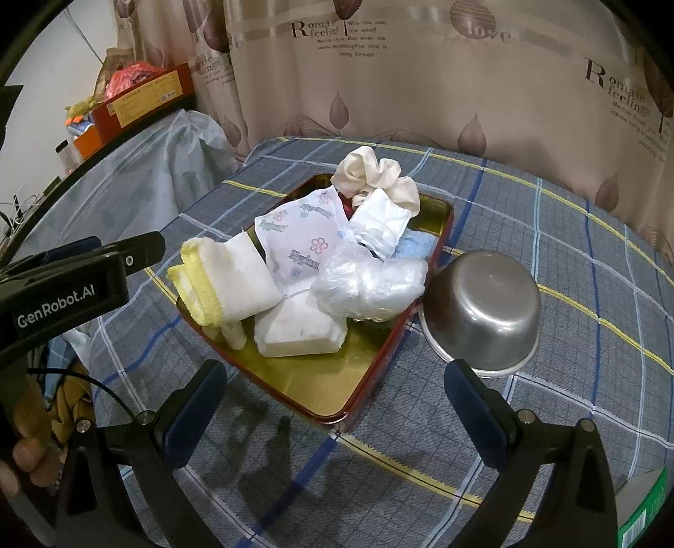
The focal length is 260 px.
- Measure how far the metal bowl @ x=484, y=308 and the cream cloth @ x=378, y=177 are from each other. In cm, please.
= 15.7
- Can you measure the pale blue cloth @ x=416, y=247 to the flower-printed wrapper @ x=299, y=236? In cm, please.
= 10.5
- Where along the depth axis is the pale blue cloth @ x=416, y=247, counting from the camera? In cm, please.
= 22.6
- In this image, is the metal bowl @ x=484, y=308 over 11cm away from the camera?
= Yes.
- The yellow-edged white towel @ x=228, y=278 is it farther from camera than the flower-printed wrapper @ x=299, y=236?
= No.
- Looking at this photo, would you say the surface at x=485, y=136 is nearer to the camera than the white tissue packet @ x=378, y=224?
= No.
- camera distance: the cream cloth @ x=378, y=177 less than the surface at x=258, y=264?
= No.
